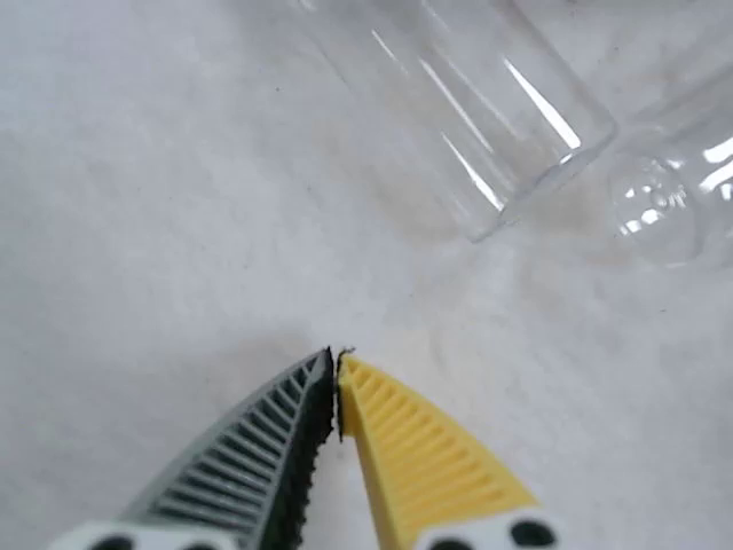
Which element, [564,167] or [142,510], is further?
[564,167]

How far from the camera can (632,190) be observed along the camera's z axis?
14.5 cm

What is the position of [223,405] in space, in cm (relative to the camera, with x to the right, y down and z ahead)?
(-3.9, 3.5, 14.0)

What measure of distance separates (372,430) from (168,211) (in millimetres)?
83

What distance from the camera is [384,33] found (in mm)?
146

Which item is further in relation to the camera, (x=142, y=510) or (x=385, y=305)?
(x=385, y=305)

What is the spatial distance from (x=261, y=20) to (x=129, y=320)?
0.298 feet

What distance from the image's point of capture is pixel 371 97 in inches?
5.74

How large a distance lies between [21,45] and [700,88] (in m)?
0.191

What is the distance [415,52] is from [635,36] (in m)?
0.062

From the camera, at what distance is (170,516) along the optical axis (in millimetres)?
80

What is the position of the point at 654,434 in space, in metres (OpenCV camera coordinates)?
(0.076, 0.042, 0.138)

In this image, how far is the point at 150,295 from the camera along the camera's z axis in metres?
0.140

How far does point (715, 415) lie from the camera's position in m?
0.138

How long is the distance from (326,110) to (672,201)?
10.0 centimetres

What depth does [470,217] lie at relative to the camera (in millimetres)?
138

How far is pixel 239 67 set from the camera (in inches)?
5.73

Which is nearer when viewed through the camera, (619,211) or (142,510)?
(142,510)

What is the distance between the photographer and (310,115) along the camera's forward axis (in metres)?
0.145

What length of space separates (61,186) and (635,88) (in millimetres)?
161

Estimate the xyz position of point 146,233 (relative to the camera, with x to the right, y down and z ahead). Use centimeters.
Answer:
(-6.1, -1.2, 14.1)
